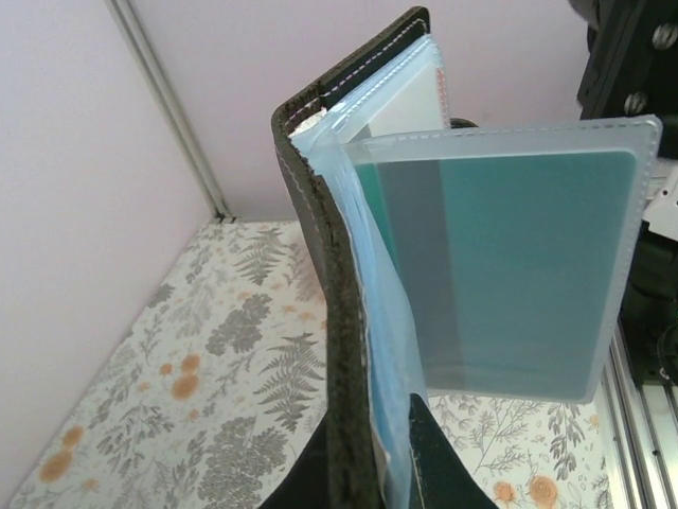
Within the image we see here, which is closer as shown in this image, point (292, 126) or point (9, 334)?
point (292, 126)

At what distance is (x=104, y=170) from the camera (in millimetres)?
745

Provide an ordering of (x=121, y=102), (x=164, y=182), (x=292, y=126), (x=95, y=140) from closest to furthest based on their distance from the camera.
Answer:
(x=292, y=126)
(x=95, y=140)
(x=121, y=102)
(x=164, y=182)

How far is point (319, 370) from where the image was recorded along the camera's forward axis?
635mm

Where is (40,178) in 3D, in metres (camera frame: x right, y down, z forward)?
(-0.401, -0.102, 0.643)

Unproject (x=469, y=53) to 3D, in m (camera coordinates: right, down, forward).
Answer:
(0.204, -0.312, 0.696)

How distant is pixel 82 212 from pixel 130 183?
11.1 cm

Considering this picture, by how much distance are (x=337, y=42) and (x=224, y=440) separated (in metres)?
0.610

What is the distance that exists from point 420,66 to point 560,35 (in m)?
0.669

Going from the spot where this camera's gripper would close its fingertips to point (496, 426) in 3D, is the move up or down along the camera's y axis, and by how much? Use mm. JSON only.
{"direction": "down", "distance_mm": 165}

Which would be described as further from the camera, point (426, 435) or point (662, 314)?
point (662, 314)

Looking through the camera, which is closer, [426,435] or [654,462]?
[426,435]

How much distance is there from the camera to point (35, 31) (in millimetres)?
633

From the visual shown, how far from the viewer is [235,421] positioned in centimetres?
60.9

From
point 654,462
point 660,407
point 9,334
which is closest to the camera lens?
point 654,462

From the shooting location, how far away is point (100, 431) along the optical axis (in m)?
0.649

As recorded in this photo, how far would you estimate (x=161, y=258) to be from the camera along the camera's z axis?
873 mm

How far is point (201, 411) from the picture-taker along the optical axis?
2.072 feet

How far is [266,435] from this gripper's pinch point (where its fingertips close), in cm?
53.3

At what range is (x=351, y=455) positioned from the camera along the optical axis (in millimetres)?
55

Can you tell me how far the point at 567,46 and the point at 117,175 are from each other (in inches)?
28.85

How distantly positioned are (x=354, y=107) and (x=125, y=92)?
2.630 feet

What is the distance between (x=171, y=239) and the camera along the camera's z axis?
89.8 cm

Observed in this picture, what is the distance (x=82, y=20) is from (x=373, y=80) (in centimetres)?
76.8

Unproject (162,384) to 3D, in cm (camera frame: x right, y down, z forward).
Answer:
(-25.5, 18.9, 68.4)

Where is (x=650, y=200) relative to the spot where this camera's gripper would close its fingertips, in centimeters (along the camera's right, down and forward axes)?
(32.7, -9.2, 37.2)

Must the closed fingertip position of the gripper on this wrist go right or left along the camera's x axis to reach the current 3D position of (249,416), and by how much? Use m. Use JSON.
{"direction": "left", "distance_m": 0.125}
